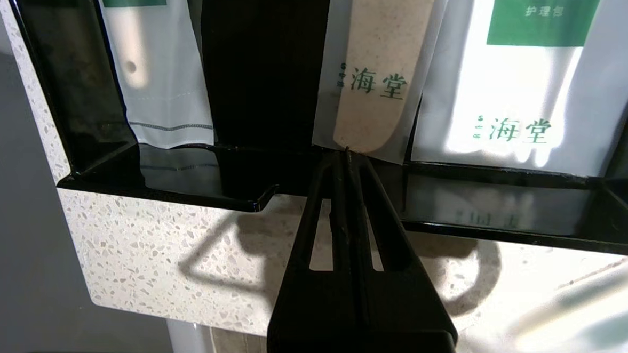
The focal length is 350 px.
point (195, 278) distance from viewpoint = 20.0 cm
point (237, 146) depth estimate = 15.5 cm
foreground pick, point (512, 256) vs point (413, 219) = point (413, 219)
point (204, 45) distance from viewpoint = 13.6 cm
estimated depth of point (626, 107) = 11.2 cm
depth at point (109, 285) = 21.8 cm
